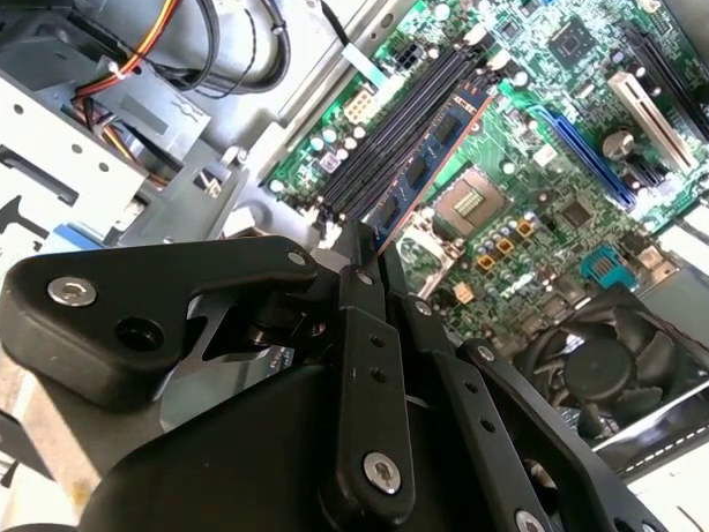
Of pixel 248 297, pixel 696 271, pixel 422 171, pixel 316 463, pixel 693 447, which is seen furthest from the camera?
pixel 696 271

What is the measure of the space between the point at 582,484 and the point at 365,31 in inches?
10.69

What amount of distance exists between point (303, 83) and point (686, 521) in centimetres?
67.2

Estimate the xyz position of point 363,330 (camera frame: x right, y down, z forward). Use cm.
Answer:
(0.2, 1.3, 9.3)

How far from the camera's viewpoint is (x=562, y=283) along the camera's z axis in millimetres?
364

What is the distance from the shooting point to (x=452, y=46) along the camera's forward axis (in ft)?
0.891

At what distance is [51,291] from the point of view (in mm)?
67

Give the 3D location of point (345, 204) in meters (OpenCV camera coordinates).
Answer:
(-0.006, -0.043, 0.320)

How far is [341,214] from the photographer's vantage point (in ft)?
1.060

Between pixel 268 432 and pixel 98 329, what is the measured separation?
2.9cm

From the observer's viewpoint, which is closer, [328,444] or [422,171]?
[328,444]

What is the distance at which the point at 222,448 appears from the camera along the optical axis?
0.208 ft

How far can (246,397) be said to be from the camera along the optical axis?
0.243 ft

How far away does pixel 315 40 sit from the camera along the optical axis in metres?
0.283

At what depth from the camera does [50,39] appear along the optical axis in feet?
0.724

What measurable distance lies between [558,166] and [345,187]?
0.148 metres

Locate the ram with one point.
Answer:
(424, 165)

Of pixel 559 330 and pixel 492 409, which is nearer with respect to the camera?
pixel 492 409
